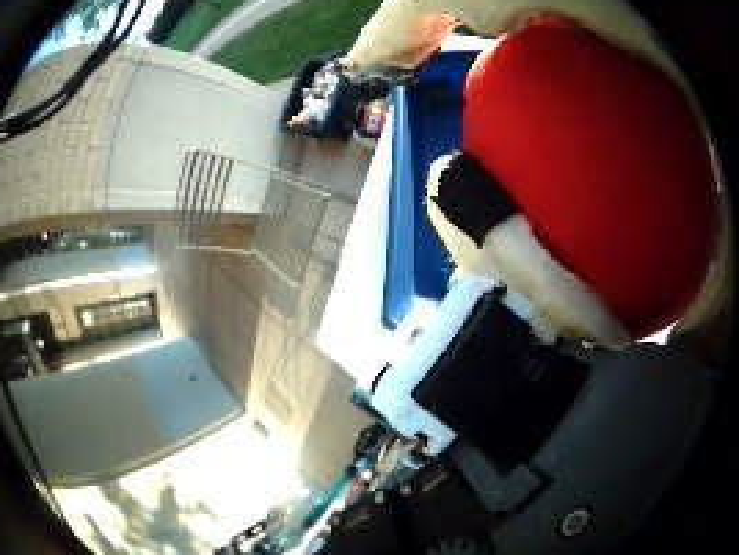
At what distance from the camera does the spot at [268, 365] appear, in feet? No need to be exact. Tell me briefly.
Answer:
The depth is 6 ft.
How far into the scene is the spot at [241, 291], counting from the camera, in feet? No need to be exact. Tell me briefly.
Answer:
Depth: 6 ft.
Camera distance of the spot at [409, 191], in feet? No need to be exact. Tell me briefly.
Answer:
1 ft from the camera.
Along the viewing direction, how far away is the spot at [285, 158], in feet? No need to be exact. Tell me briefly.
Answer:
It's roughly 4 ft from the lens.
What's the depth of the spot at [194, 423] in this frame, in feet? No need to be exact. Tell me briefly.
Answer:
About 6 ft from the camera.
